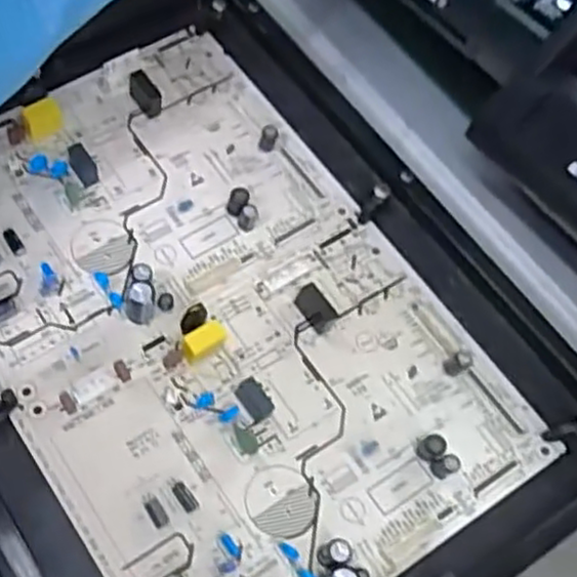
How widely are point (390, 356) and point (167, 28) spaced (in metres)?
0.218

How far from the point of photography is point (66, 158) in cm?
35.4

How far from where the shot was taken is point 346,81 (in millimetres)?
404

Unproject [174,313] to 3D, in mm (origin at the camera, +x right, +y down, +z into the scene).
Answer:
(-54, 12, 334)

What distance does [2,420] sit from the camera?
0.293 meters

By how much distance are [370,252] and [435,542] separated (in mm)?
139

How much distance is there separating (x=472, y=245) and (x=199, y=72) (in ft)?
0.558

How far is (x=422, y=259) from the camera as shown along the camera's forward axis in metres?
0.377

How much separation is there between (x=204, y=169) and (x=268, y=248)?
0.054 meters

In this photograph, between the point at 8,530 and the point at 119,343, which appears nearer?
the point at 8,530

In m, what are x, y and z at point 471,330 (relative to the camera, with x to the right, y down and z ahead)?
(0.084, 0.022, 0.369)

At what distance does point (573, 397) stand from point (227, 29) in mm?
258

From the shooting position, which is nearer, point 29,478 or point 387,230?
point 29,478

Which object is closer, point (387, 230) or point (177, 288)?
point (177, 288)

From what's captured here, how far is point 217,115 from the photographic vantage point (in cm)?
39.3

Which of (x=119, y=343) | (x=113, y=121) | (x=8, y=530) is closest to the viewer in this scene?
(x=8, y=530)

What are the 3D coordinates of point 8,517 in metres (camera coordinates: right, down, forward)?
(-0.116, 0.095, 0.277)

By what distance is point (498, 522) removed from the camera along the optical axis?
323 mm

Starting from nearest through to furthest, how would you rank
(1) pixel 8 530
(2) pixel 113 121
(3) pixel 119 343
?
1. (1) pixel 8 530
2. (3) pixel 119 343
3. (2) pixel 113 121

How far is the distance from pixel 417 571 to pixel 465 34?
25.2 cm

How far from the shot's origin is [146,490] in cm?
29.6

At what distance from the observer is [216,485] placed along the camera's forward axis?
0.994ft

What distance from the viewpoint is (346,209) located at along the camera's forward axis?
380 mm
